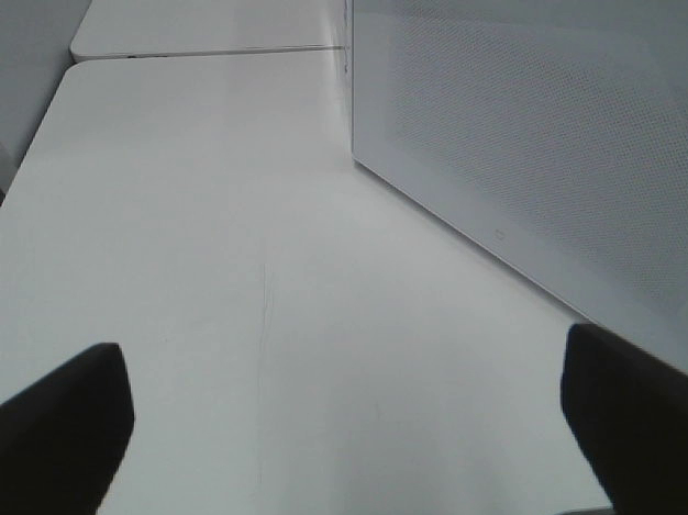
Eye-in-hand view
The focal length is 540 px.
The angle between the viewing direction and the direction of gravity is 39°.
